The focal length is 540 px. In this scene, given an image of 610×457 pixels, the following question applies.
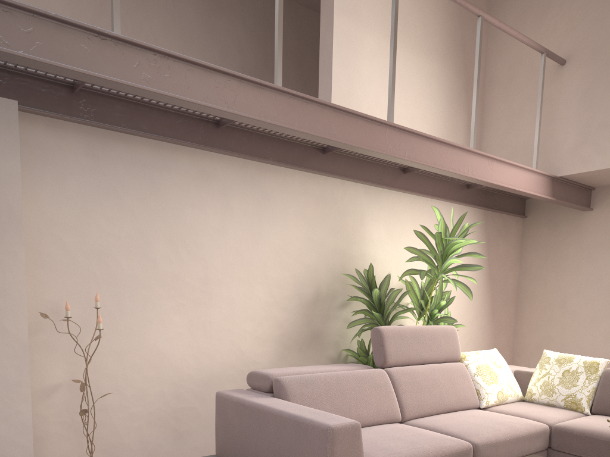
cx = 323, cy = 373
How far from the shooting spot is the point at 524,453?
3174 millimetres

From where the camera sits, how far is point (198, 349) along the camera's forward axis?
141 inches

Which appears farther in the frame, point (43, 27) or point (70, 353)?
point (70, 353)

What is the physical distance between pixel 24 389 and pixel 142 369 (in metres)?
0.72

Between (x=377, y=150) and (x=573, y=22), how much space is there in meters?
2.64

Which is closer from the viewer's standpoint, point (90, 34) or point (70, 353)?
point (90, 34)

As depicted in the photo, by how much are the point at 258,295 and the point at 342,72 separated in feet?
6.26

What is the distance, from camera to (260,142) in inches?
144

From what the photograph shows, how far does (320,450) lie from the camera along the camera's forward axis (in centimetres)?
226

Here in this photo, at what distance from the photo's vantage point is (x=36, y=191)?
288 cm

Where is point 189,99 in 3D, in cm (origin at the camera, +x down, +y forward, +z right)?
(-131, 259, -64)

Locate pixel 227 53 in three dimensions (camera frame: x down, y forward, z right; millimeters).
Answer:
(-3179, 5369, -955)

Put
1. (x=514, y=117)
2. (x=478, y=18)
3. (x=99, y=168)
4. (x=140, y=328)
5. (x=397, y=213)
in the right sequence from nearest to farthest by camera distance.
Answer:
1. (x=99, y=168)
2. (x=140, y=328)
3. (x=478, y=18)
4. (x=397, y=213)
5. (x=514, y=117)

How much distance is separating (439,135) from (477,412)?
2.80m

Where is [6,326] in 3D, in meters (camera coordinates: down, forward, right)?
(-0.23, 2.71, -1.59)

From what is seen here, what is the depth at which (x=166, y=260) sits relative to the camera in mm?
3373

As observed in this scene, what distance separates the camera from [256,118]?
9.28 feet

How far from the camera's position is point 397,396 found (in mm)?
3282

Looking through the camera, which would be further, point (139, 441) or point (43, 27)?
point (139, 441)

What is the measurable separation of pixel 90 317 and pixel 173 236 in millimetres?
718

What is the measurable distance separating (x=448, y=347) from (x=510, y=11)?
352 cm

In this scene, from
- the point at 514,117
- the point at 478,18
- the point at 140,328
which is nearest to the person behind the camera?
the point at 140,328

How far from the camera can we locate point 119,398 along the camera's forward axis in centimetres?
329
